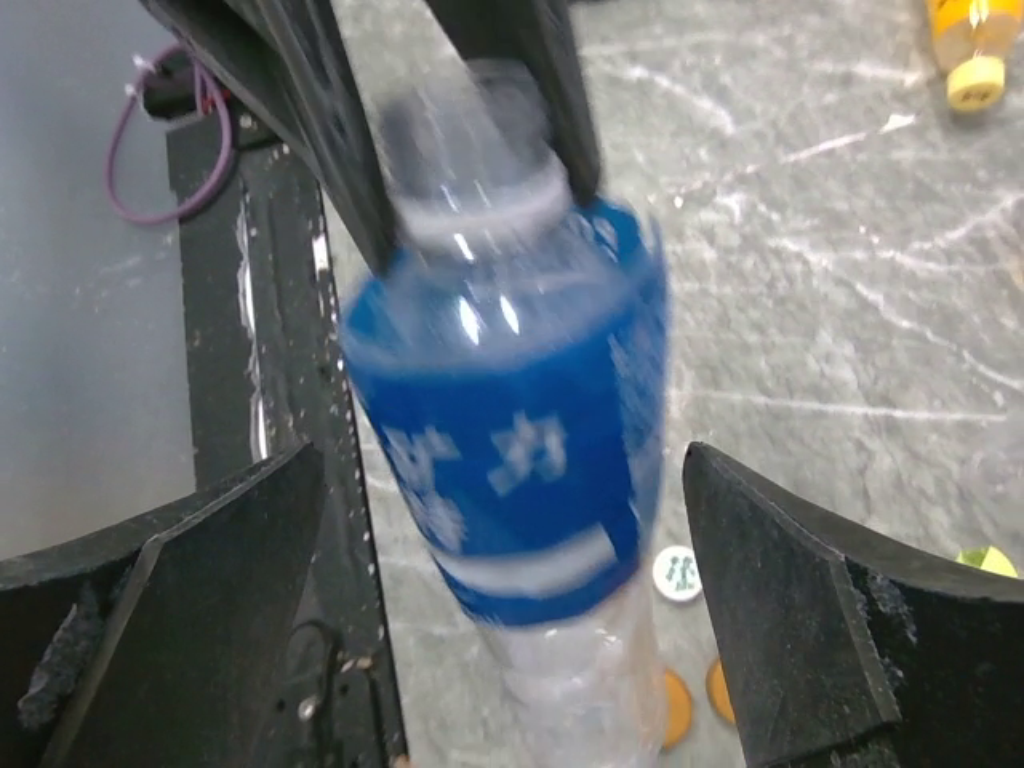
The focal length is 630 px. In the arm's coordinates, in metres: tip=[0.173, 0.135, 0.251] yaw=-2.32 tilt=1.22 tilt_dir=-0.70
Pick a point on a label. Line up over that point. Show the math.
Label: pixel (528, 464)
Going straight down, the gripper lands at: (501, 458)
Error right in the image ≈ 0.014 m
Error up in the image ≈ -0.012 m
Image right, in the arm's axes = (cos(yaw), sin(yaw)) = (cos(-2.32), sin(-2.32)) = (-0.681, -0.732)
Image up, in the arm's axes = (-sin(yaw), cos(yaw)) = (0.732, -0.681)
Move = error right * image right + error up * image up = 0.014 * (-0.681, -0.732) + (-0.012) * (0.732, -0.681) = (-0.018, -0.002) m
New position = tip + move = (0.173, 0.135) + (-0.018, -0.002) = (0.155, 0.133) m
Length of the move = sqrt((-0.018)^2 + (-0.002)^2) = 0.018 m
Lined up already (within 0.02 m)? 0.018 < 0.02, so yes
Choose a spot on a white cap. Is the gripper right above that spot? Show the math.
White cap: pixel (677, 576)
Going straight down, the gripper lands at: (501, 458)
Error right in the image ≈ 0.055 m
Error up in the image ≈ -0.018 m
Image right, in the arm's axes = (cos(yaw), sin(yaw)) = (cos(-2.32), sin(-2.32)) = (-0.681, -0.732)
Image up, in the arm's axes = (-sin(yaw), cos(yaw)) = (0.732, -0.681)
Move = error right * image right + error up * image up = 0.055 * (-0.681, -0.732) + (-0.018) * (0.732, -0.681) = (-0.051, -0.028) m
New position = tip + move = (0.173, 0.135) + (-0.051, -0.028) = (0.122, 0.107) m
Length of the move = sqrt((-0.051)^2 + (-0.028)^2) = 0.058 m
Lined up (within 0.02 m)? 0.058 >= 0.02, so no
